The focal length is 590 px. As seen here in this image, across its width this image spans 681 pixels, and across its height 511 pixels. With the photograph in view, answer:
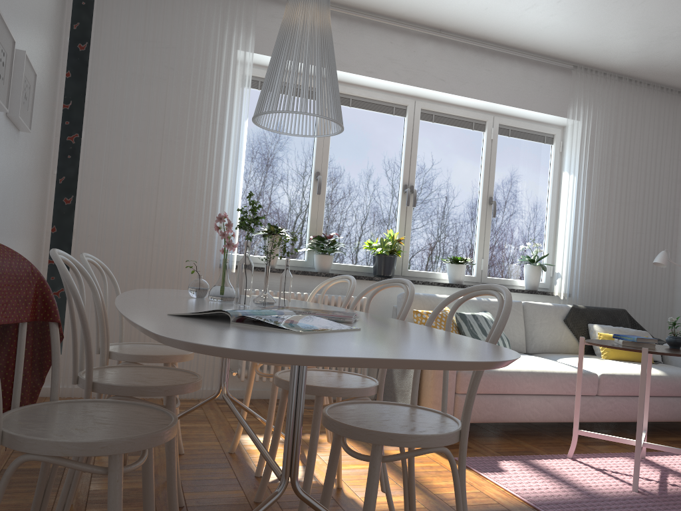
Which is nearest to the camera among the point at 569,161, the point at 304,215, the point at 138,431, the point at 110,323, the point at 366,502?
the point at 138,431

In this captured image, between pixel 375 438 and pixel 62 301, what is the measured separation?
2.97 m

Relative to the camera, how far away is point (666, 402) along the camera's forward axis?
4.00 meters

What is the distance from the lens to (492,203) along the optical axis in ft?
16.7

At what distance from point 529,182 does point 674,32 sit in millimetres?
1559

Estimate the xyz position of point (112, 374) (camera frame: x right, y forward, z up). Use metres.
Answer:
(-0.77, 2.00, -0.37)

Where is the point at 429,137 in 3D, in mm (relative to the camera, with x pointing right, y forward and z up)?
(751, 4950, 1077)

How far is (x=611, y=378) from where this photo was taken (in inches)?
151

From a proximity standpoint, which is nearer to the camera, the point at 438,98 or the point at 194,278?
the point at 194,278

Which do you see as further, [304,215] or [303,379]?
[304,215]

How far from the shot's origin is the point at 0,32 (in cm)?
197

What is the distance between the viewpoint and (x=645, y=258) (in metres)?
5.33

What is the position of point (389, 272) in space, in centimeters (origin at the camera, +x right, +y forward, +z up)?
(38, 455, -5)

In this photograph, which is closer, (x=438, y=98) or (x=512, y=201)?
(x=438, y=98)

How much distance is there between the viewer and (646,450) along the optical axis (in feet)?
11.9

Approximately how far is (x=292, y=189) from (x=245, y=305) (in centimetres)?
254

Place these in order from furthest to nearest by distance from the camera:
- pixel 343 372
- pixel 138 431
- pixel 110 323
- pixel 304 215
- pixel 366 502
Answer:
pixel 304 215, pixel 110 323, pixel 343 372, pixel 366 502, pixel 138 431

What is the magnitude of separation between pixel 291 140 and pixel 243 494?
9.45 ft

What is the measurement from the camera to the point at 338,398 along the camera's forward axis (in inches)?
96.5

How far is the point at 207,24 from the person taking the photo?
3.99m

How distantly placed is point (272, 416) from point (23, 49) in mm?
1950

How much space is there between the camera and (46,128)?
11.1 ft

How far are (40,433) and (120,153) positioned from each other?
290 centimetres
